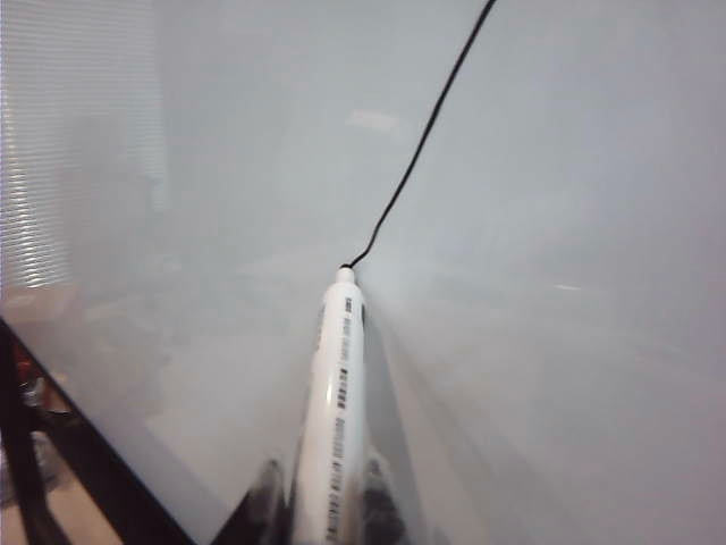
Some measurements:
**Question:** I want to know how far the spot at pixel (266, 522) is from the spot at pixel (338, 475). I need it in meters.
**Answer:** The distance of the spot at pixel (266, 522) from the spot at pixel (338, 475) is about 0.021m.

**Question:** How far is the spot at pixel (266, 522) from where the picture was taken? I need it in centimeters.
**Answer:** From where the picture was taken, the spot at pixel (266, 522) is about 7.9cm away.

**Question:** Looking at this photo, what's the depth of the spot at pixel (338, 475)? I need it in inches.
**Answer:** Looking through the camera, the spot at pixel (338, 475) is about 3.8in away.

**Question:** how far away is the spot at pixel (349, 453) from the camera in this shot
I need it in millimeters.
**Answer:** In camera coordinates, the spot at pixel (349, 453) has a depth of 104mm.

